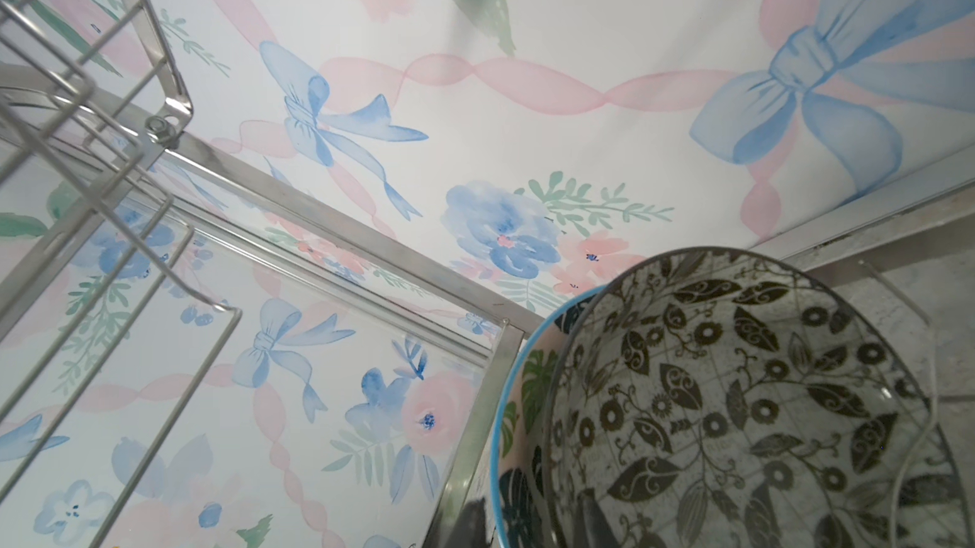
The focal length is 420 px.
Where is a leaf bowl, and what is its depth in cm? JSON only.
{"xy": [736, 410], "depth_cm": 15.9}
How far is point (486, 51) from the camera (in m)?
0.281
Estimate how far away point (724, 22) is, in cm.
21.6
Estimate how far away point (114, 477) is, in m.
0.585
